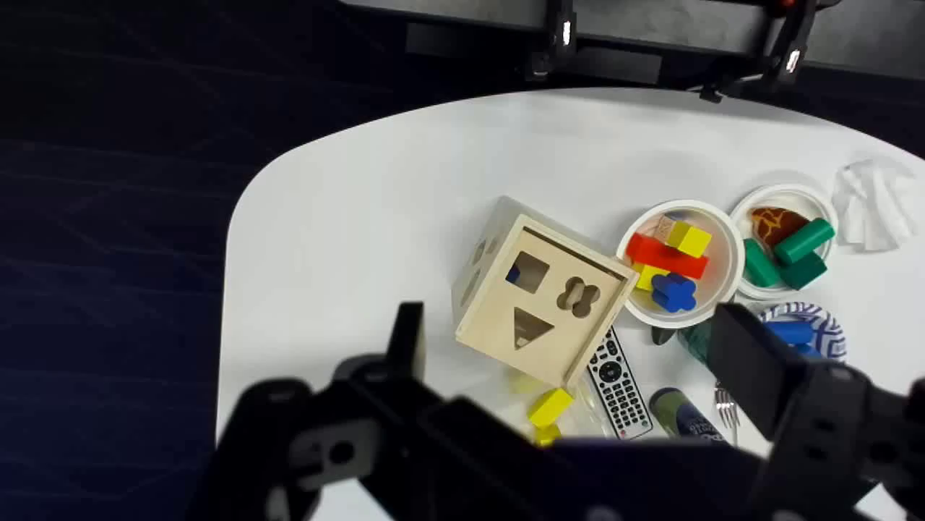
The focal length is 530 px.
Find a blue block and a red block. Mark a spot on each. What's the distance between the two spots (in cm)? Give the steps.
Blue block: at (795, 331), depth ~ 67.3 cm
Red block: at (647, 250), depth ~ 62.8 cm
Gap in the image plane ~ 22.7 cm
Depth gap = 67.3 - 62.8 = 4.5 cm
Distance = sqrt(gap in the image plane**2 + depth gap**2) = sqrt(22.7**2 + 4.5**2) = 23.1 cm
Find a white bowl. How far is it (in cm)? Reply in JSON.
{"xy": [717, 284], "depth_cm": 63.8}
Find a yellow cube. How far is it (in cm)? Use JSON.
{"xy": [553, 402], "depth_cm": 67.7}
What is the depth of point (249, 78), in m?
1.27
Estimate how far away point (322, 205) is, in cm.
63.7
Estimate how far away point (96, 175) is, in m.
1.31
